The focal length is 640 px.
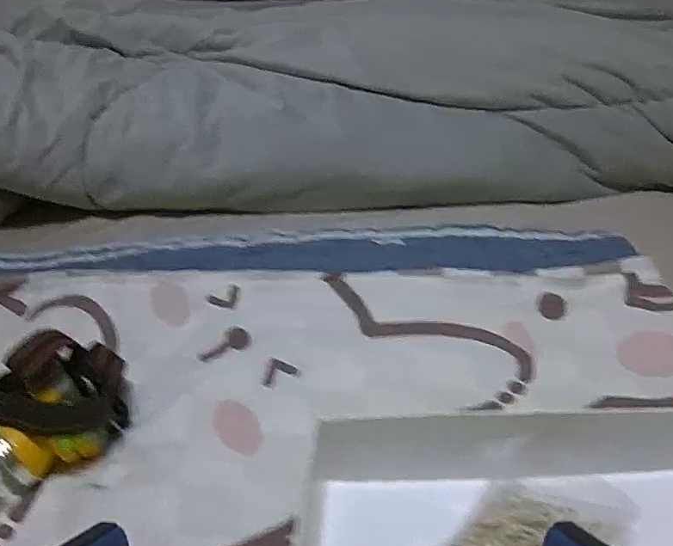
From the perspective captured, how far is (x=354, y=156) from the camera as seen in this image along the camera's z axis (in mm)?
658

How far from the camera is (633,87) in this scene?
65.9 centimetres

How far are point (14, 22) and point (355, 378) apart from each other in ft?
2.153

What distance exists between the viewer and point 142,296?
19.44 inches

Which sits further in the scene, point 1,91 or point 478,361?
point 1,91

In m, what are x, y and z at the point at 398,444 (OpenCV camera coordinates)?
(0.035, 0.098, 0.356)

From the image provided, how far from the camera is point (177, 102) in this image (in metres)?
0.681

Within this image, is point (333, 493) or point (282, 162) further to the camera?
point (282, 162)

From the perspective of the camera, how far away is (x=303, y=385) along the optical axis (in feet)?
1.445

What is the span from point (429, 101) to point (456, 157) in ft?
0.229

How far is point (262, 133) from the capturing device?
26.05 inches

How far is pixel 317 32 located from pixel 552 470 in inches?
22.20

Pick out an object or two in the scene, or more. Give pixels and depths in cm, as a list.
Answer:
- white shallow box [534, 435]: 35.0 cm
- rumpled grey duvet [370, 91]: 67.9 cm

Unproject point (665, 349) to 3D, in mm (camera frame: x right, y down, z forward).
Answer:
(249, 51, 439)

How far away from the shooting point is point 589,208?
659 millimetres

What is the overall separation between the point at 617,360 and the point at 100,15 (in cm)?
72.2

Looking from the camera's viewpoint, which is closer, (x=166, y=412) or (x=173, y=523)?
(x=173, y=523)

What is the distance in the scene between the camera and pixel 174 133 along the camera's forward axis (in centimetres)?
66.1
